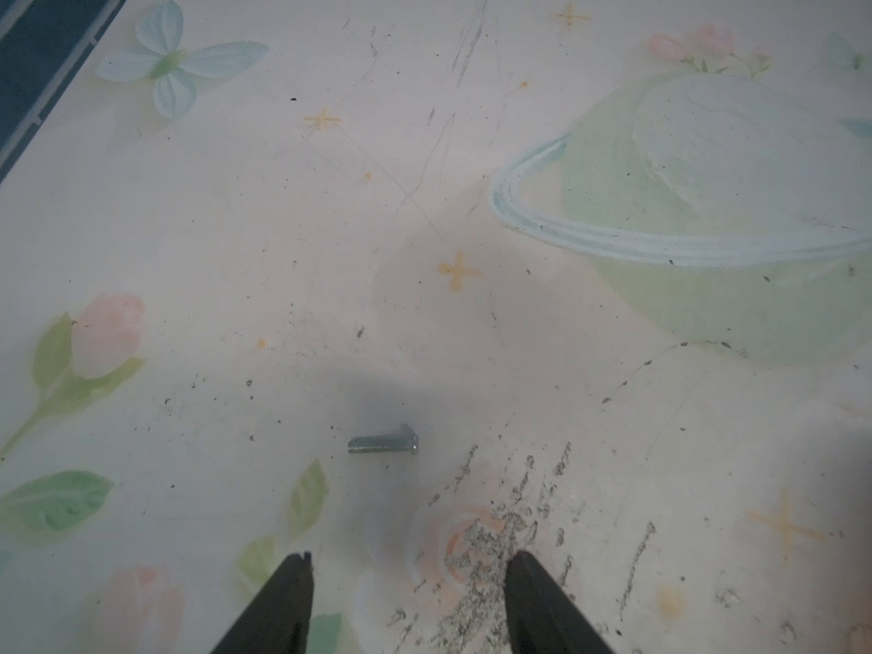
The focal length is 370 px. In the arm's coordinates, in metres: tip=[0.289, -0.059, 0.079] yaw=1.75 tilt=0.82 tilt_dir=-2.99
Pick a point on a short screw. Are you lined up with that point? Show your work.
Short screw: pixel (382, 444)
Spot straight below the gripper: (404, 530)
Offset right in the image: about -0.010 m
Offset up in the image: about 0.034 m
Image right, in the arm's axes = (cos(yaw), sin(yaw)) = (cos(1.75), sin(1.75)) = (-0.178, 0.984)
Image up, in the arm's axes = (-sin(yaw), cos(yaw)) = (-0.984, -0.178)
Move = offset right * image right + offset up * image up = -0.010 * (-0.178, 0.984) + 0.034 * (-0.984, -0.178) = (-0.032, -0.016) m
Target = tip + move = (0.289, -0.059) + (-0.032, -0.016) = (0.257, -0.075) m
Length of the move = sqrt((-0.032)^2 + (-0.016)^2) = 0.036 m
Lined up (within 0.02 m)? 0.036 >= 0.02, so no
